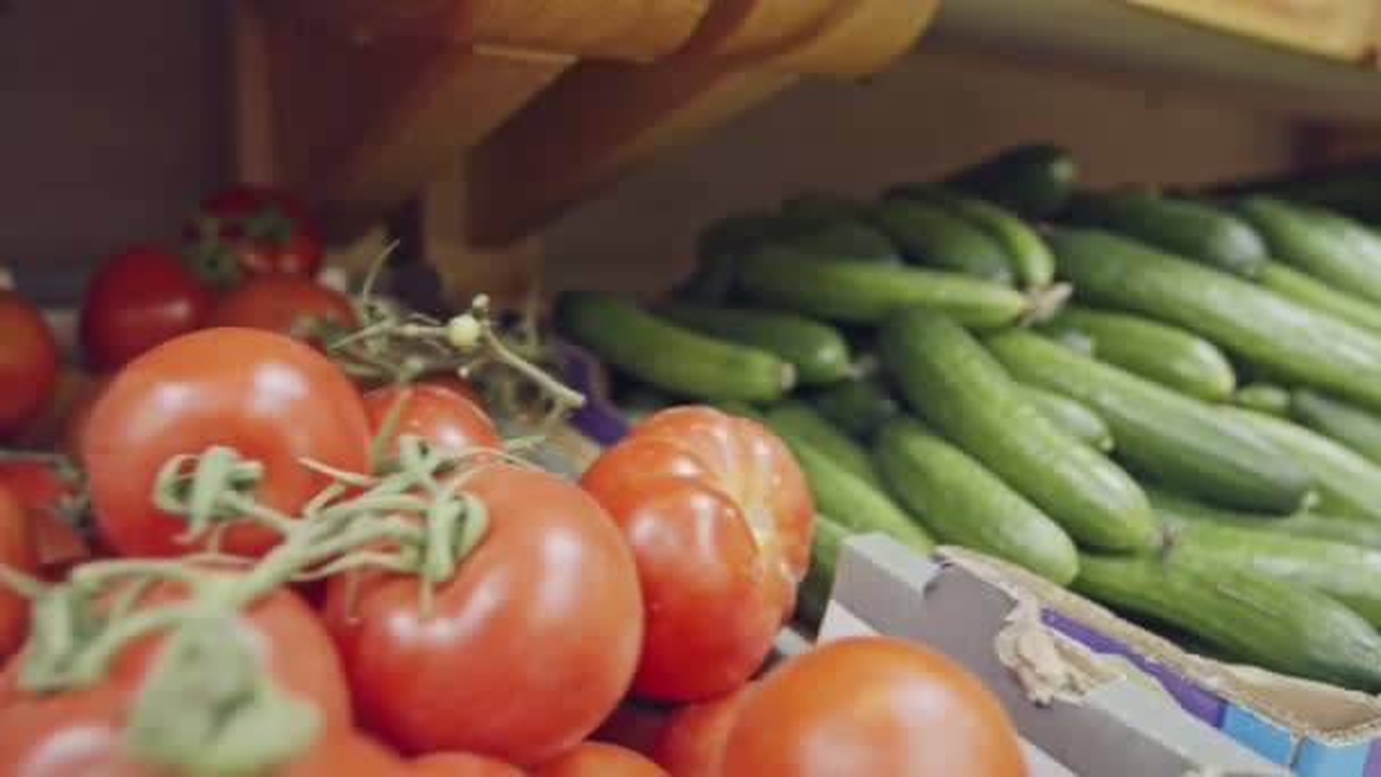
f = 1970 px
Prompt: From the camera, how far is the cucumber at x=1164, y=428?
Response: The cucumber at x=1164, y=428 sits about 77.6 centimeters away.

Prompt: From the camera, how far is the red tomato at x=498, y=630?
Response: The red tomato at x=498, y=630 sits about 45.5 centimeters away.

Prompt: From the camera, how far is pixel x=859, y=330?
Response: Pixel x=859, y=330 sits about 86.0 centimeters away.

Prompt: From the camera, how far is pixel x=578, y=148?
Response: Pixel x=578, y=148 sits about 81.9 centimeters away.

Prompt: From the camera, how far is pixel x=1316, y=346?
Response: Pixel x=1316, y=346 sits about 83.1 centimeters away.

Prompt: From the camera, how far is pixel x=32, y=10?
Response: Pixel x=32, y=10 sits about 83.9 centimeters away.

